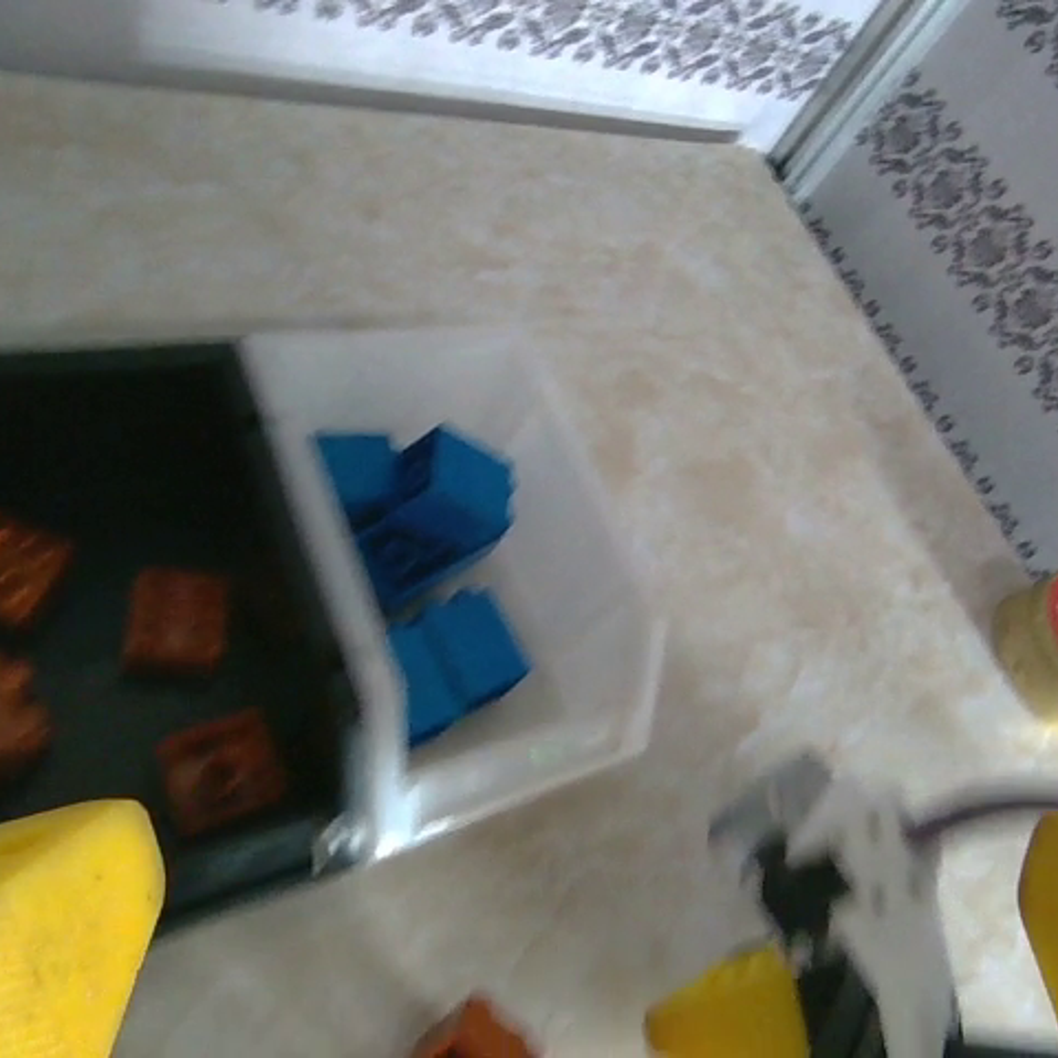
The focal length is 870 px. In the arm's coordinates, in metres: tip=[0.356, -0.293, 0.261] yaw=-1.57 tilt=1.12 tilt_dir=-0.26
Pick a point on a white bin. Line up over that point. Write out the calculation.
White bin: pixel (598, 662)
Where the gripper would land: (226, 1028)
Gap right in the picture ≈ 0.109 m
Gap up in the picture ≈ 0.135 m
Picture right, in the arm's axes = (cos(yaw), sin(yaw)) = (cos(-1.57), sin(-1.57)) = (0.001, -1.000)
Picture up, in the arm's axes = (-sin(yaw), cos(yaw)) = (1.000, 0.001)
Move = gap right × picture right + gap up × picture up = 0.109 × (0.001, -1.000) + 0.135 × (1.000, 0.001) = (0.135, -0.109) m
Target = tip + move = (0.356, -0.293) + (0.135, -0.109) = (0.491, -0.402) m
Length of the move = √(0.135² + (-0.109)²) = 0.174 m
Lined up to begin with (within 0.02 m)? 0.174 ≥ 0.02, so no
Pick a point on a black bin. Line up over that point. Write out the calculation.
Black bin: pixel (113, 441)
Where the gripper would land: (226, 1028)
Gap right in the picture ≈ -0.086 m
Gap up in the picture ≈ 0.176 m
Picture right, in the arm's axes = (cos(yaw), sin(yaw)) = (cos(-1.57), sin(-1.57)) = (0.001, -1.000)
Picture up, in the arm's axes = (-sin(yaw), cos(yaw)) = (1.000, 0.001)
Move = gap right × picture right + gap up × picture up = -0.086 × (0.001, -1.000) + 0.176 × (1.000, 0.001) = (0.176, 0.086) m
Target = tip + move = (0.356, -0.293) + (0.176, 0.086) = (0.532, -0.207) m
Length of the move = √(0.176² + 0.086²) = 0.196 m
Lined up to begin with (within 0.02 m)? 0.196 ≥ 0.02, so no
